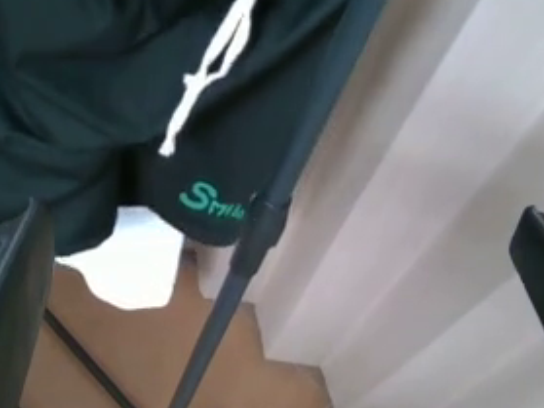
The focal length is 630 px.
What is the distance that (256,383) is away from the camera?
4.170 ft

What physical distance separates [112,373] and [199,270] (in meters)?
0.298

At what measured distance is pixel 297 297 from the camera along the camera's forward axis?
1.175 m

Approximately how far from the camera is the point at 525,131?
2.543 feet

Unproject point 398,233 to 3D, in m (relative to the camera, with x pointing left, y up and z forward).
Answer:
(-0.197, -0.049, 1.002)

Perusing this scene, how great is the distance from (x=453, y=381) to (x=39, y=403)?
0.732 metres

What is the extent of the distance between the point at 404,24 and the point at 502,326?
468 millimetres

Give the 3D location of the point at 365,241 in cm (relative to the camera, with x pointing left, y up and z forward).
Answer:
(-15.2, -6.4, 104.5)

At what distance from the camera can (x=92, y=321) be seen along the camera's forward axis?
4.038ft

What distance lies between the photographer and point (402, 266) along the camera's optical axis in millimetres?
1047

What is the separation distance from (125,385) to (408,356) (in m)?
0.528

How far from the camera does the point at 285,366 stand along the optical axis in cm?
132.1

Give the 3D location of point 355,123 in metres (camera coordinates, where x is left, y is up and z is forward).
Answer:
(-0.123, 0.115, 0.962)

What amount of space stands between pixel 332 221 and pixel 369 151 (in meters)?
0.151

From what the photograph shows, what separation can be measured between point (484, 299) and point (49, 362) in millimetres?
779

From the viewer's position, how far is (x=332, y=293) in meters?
1.149

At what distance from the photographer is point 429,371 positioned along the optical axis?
3.516 ft

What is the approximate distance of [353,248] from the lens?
3.480ft
